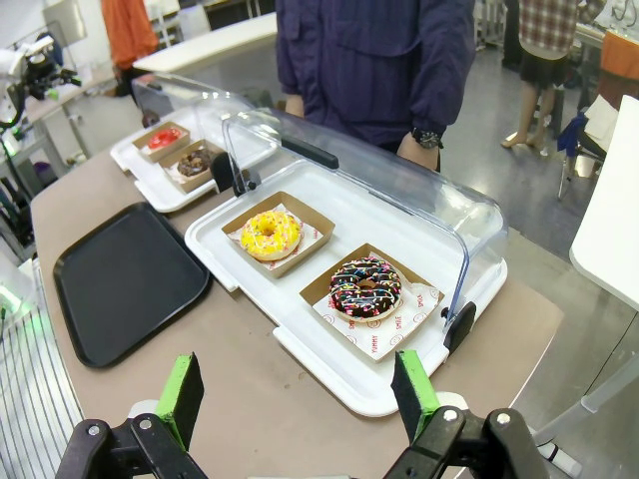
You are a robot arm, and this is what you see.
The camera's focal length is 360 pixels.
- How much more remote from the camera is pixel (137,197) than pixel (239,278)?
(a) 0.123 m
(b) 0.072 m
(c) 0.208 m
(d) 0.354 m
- (c)
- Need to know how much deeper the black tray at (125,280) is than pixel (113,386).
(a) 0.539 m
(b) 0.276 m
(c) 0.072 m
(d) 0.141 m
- (d)
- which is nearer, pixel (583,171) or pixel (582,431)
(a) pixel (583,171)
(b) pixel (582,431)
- (b)
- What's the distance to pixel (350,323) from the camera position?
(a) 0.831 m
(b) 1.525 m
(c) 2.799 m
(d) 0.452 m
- (d)
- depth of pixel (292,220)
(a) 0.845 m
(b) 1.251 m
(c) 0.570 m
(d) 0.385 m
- (c)
